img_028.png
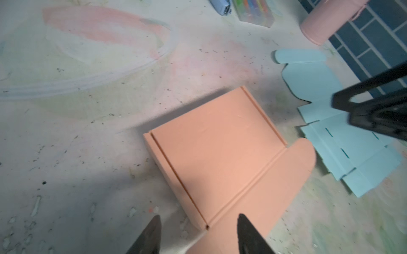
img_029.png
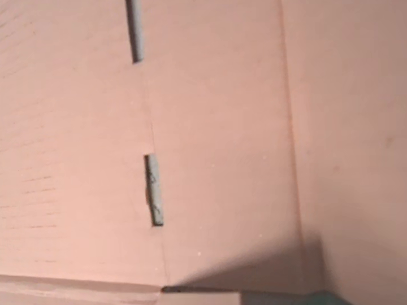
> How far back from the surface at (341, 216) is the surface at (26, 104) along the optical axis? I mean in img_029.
2.2 inches.
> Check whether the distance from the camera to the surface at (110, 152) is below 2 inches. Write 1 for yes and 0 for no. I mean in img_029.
0
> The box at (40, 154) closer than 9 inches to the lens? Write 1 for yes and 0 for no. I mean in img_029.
1
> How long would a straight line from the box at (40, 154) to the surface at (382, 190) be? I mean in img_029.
4.4 inches.
